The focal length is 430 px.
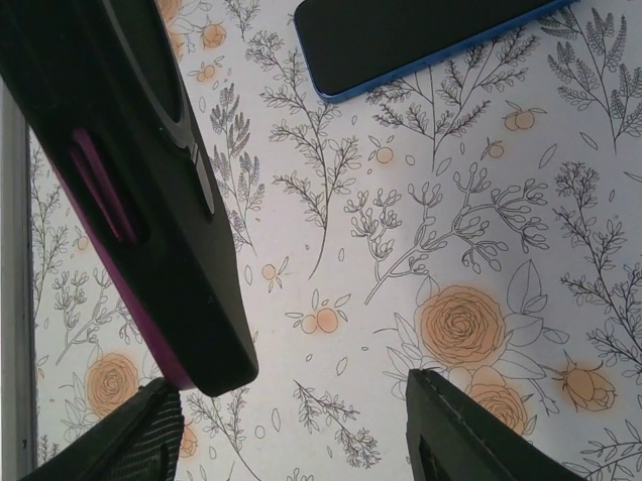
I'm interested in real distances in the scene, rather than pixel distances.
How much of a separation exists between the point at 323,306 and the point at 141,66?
169 millimetres

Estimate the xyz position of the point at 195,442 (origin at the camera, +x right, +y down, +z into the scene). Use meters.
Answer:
(-0.070, 0.112, 0.233)

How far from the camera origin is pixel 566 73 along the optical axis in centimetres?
22.2

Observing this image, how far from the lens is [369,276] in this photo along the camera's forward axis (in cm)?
22.7

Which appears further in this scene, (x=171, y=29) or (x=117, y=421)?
(x=171, y=29)

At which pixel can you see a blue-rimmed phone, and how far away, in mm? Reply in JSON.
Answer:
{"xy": [425, 33], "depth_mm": 235}

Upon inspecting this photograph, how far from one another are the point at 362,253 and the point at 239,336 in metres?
0.15

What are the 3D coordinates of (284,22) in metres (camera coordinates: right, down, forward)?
(-0.023, -0.136, 0.270)

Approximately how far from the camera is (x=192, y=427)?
23.5 cm

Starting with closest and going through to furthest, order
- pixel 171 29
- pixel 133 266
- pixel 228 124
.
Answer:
pixel 133 266 < pixel 228 124 < pixel 171 29

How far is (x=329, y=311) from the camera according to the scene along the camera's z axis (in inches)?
9.00

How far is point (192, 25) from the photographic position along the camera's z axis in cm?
28.9

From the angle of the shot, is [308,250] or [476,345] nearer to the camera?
[476,345]

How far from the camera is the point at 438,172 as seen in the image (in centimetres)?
22.8

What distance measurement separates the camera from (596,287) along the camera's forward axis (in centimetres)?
20.1

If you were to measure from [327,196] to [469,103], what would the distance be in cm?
8.8

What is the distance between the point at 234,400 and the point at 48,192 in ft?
0.66

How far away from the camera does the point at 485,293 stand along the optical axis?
21.2 cm
